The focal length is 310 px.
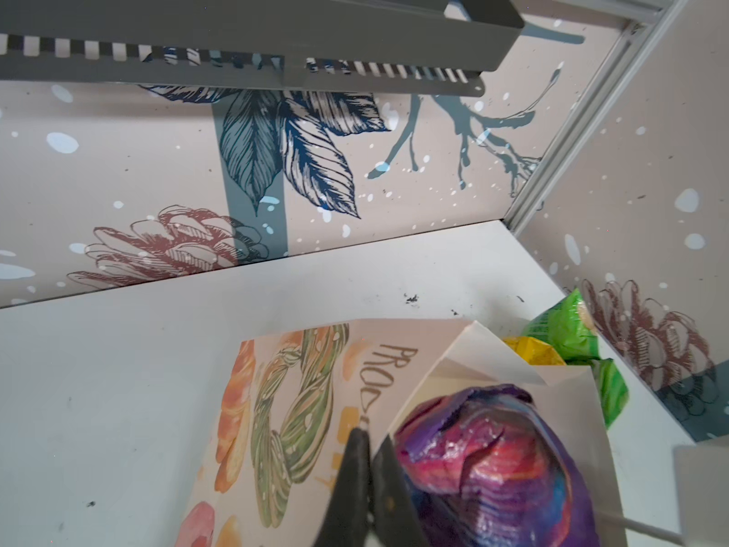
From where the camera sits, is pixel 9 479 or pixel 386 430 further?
pixel 9 479

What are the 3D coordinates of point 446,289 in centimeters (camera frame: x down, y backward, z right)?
(2.8, -58.1, 15.5)

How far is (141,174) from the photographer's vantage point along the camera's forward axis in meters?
0.382

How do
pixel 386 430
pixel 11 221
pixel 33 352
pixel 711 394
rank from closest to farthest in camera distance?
1. pixel 386 430
2. pixel 11 221
3. pixel 33 352
4. pixel 711 394

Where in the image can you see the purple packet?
[489, 455]

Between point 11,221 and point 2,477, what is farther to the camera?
point 11,221

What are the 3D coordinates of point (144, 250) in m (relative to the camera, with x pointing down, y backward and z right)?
(-0.032, -0.453, -0.322)

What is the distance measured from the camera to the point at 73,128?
0.324m

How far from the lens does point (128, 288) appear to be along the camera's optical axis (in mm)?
460

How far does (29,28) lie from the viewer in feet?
0.508

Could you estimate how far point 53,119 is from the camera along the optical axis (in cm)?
31.3

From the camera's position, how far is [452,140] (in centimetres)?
54.2

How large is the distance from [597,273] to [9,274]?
96.7cm

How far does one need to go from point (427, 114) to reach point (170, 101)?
0.353 metres

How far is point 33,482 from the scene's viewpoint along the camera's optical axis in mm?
317

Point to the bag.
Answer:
(291,379)

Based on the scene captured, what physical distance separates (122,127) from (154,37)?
0.226 m

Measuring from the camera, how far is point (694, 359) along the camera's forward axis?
0.518 m

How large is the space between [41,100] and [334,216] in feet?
1.228
